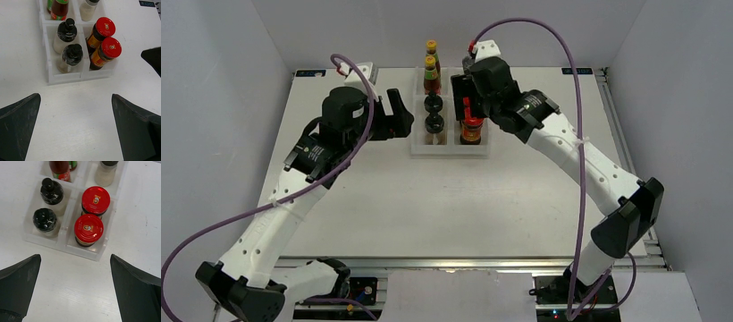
the white divided tray seen at (65, 79) left/right of gripper: left
